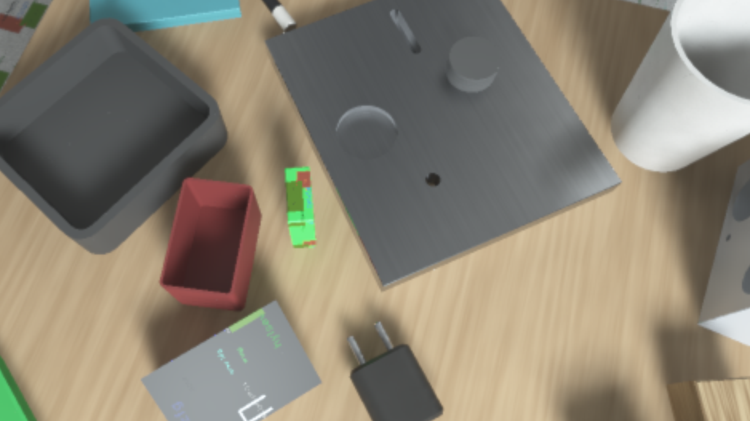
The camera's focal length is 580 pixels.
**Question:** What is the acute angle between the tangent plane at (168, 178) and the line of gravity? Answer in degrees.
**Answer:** 1°

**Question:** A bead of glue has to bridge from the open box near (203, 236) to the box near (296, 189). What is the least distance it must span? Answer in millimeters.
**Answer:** 20 millimetres

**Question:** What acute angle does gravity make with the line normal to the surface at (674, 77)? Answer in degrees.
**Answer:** 83°

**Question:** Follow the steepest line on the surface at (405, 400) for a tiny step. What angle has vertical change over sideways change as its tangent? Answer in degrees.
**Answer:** 0°

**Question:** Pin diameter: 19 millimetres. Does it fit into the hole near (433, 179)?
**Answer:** no

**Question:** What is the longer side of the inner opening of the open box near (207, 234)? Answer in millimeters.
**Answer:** 67 millimetres

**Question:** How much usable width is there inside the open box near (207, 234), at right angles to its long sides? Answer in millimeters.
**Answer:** 41 millimetres

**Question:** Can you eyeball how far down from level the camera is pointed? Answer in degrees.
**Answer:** 68°

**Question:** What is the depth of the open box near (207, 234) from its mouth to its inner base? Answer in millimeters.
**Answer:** 41 millimetres

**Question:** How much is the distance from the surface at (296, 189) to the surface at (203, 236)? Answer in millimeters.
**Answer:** 82 millimetres

